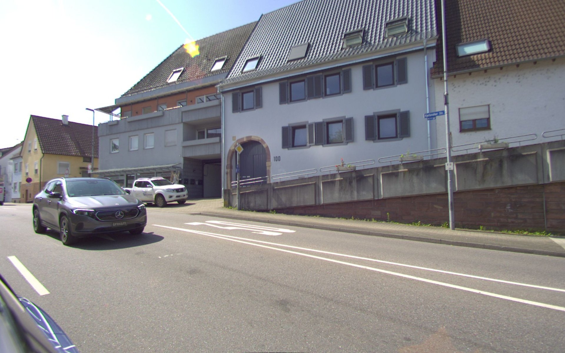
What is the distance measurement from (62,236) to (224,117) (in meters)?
14.5

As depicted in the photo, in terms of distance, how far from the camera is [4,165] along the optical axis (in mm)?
45317

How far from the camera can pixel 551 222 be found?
29.6 feet

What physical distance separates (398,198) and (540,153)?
4.39 metres

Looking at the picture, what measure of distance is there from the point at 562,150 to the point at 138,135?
2598 cm

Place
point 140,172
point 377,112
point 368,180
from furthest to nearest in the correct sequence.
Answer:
1. point 140,172
2. point 377,112
3. point 368,180

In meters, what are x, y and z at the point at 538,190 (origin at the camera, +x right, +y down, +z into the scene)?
(8.21, 0.47, 9.27)

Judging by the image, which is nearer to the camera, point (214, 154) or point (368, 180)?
point (368, 180)

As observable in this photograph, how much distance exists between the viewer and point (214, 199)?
885 inches

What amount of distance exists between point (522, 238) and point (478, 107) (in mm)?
7528

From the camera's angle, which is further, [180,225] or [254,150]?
[254,150]

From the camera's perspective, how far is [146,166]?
948 inches

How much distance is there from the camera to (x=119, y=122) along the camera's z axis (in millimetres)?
25906

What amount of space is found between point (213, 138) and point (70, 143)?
22296 mm

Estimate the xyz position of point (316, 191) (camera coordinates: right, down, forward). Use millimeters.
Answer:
(1677, 683, 12856)

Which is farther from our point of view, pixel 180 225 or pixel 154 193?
pixel 154 193

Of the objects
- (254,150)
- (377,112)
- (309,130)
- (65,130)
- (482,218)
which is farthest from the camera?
(65,130)

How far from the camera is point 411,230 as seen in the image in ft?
32.6

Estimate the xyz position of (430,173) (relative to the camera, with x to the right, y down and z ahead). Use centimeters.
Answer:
(554, -7, 1064)

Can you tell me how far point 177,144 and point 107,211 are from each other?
15.9 m

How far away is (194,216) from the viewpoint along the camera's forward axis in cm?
1383

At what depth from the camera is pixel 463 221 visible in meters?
10.2

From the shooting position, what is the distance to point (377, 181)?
1159 cm
